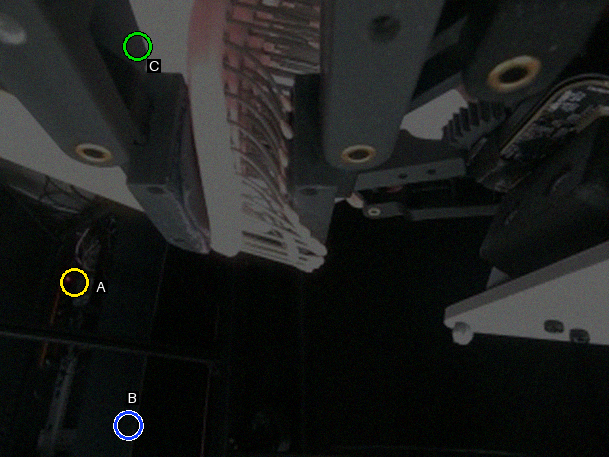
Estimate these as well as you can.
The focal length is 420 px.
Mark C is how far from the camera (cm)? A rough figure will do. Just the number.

7

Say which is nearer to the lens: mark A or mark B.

mark B

